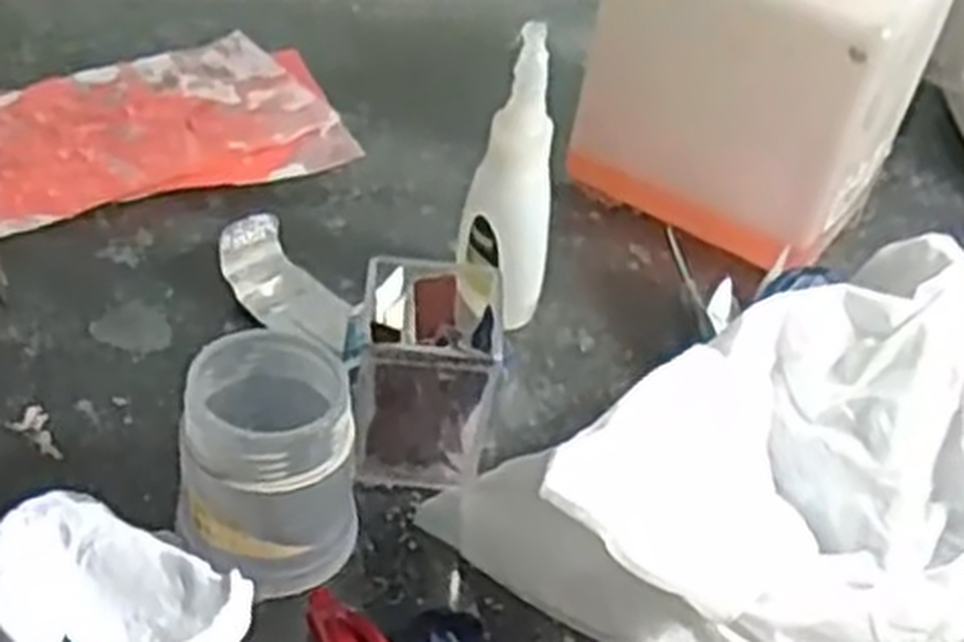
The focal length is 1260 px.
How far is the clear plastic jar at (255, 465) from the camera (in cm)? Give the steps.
Endpoints: (265, 328), (265, 601)
Real span: about 6.5 cm
Apparent span = 601 - 328 = 273 px
Depth = focal length * real span / apparent span = 1260 * 6.5 / 273 = 30.0 cm
